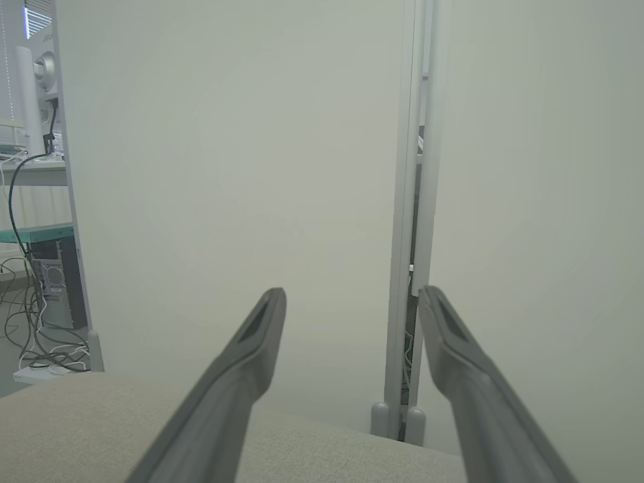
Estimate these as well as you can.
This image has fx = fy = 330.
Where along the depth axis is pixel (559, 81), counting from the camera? Approx. 47.2 cm.
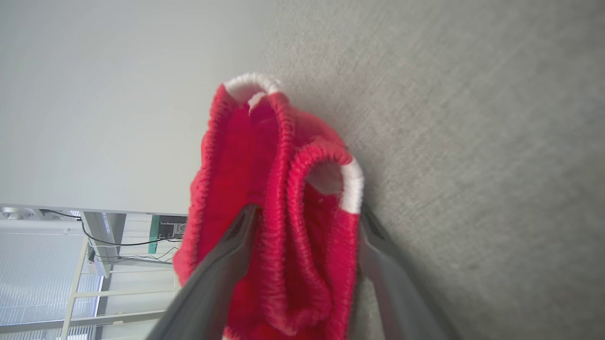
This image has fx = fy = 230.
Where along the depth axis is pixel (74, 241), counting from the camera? Approx. 169.3 cm.
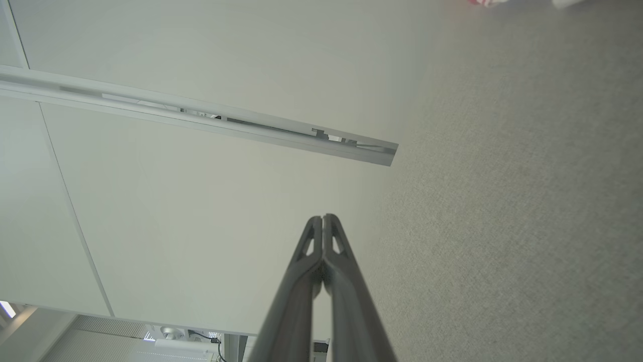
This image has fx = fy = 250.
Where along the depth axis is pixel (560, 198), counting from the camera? Approx. 12.7 cm.
